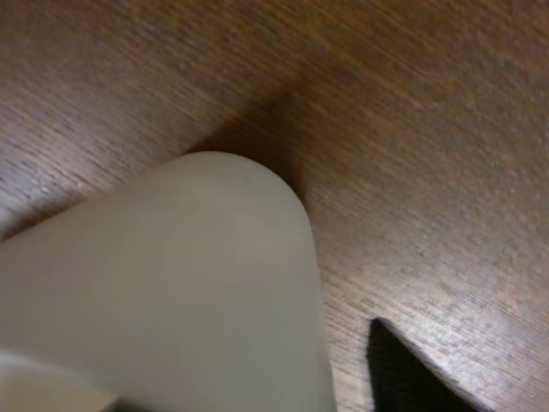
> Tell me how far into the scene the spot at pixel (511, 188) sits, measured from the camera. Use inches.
4.1
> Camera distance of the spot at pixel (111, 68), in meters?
0.109
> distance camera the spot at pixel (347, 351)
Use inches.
5.6
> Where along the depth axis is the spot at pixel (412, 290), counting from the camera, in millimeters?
126
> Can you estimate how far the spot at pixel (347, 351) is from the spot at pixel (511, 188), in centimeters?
8.4
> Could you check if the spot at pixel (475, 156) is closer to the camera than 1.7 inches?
no
